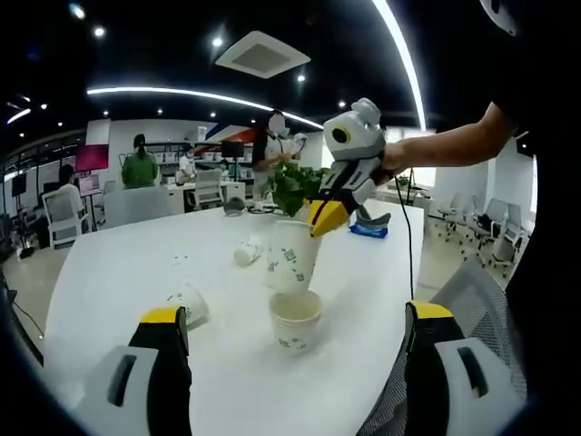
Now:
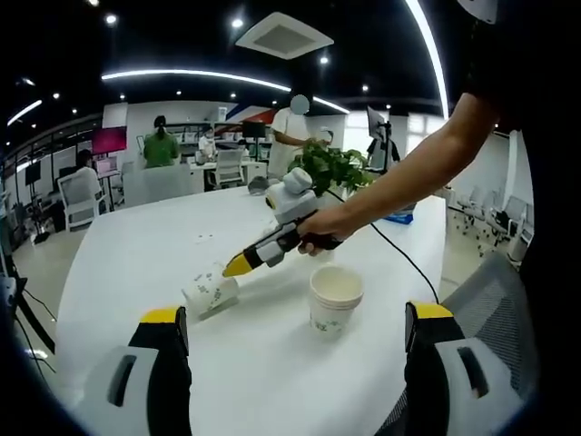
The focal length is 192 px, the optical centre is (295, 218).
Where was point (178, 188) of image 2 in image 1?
[157, 209]
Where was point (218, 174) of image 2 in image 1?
[197, 195]
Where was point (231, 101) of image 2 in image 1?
[210, 120]
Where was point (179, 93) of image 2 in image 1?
[160, 111]
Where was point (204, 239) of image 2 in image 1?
[180, 260]
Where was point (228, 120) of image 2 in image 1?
[208, 139]
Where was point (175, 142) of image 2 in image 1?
[155, 162]
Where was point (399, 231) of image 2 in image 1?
[374, 245]
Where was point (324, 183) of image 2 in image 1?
[296, 203]
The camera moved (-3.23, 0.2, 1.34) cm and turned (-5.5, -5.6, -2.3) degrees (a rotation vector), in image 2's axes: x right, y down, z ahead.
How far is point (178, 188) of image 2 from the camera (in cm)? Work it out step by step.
Same point in image 1: (157, 209)
Lens distortion: too large to triangulate
Estimated depth ≈ 97.5 cm
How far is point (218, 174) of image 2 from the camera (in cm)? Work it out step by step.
Same point in image 1: (197, 195)
Lens distortion: too large to triangulate
Estimated depth ≈ 280.1 cm
